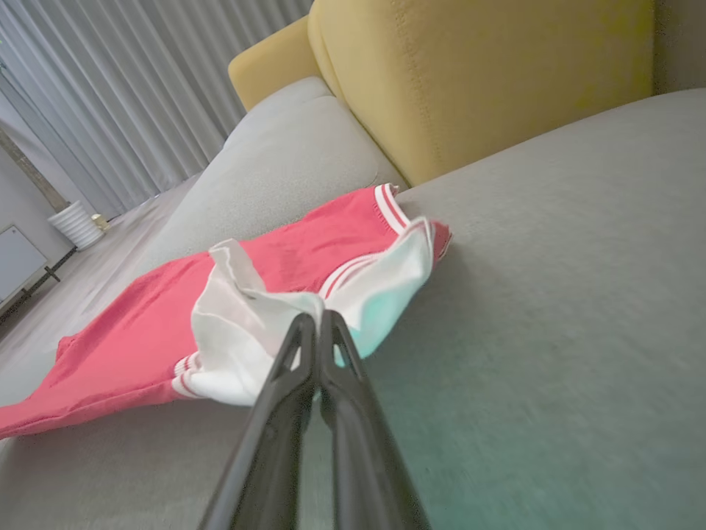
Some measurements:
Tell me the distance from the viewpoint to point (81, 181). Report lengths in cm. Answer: 354.1 centimetres
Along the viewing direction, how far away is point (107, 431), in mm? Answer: 241 millimetres
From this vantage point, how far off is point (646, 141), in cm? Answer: 30.3 centimetres
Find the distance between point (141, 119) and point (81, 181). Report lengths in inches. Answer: 37.7 inches
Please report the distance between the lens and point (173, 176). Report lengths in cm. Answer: 366.3 centimetres
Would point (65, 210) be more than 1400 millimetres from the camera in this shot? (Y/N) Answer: Y
